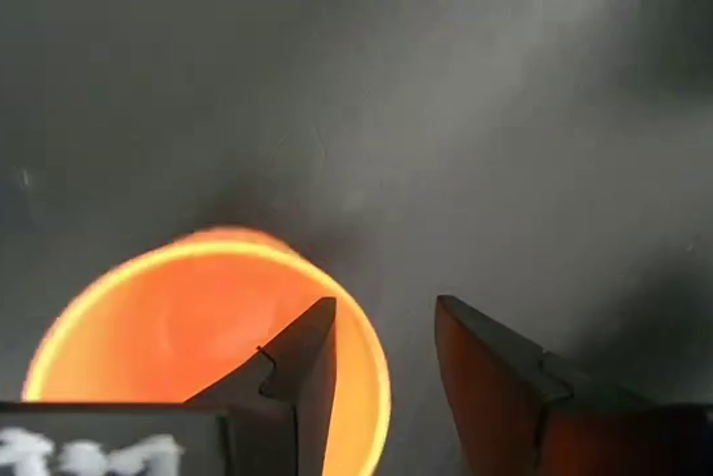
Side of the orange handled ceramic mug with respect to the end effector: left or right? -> left
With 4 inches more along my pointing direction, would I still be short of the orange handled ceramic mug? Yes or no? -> no
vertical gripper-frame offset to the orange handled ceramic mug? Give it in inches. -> down by 1.3 inches
